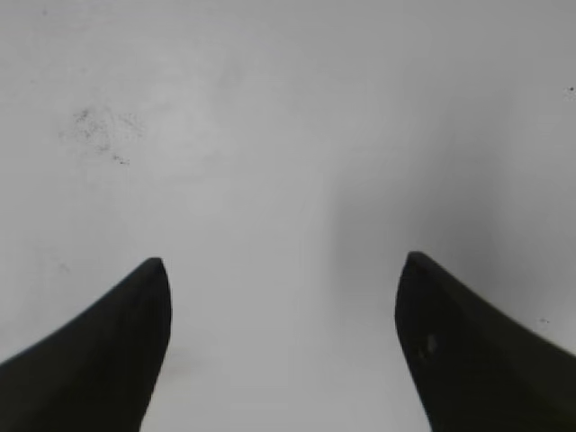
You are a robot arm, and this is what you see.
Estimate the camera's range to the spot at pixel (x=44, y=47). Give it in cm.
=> about 32.5cm
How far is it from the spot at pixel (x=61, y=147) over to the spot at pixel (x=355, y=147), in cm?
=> about 22.1cm
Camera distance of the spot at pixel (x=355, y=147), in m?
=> about 0.332m
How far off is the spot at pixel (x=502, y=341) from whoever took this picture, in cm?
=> about 7.9cm
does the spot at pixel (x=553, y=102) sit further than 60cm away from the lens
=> no
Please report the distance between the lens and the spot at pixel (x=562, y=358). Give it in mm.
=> about 74mm
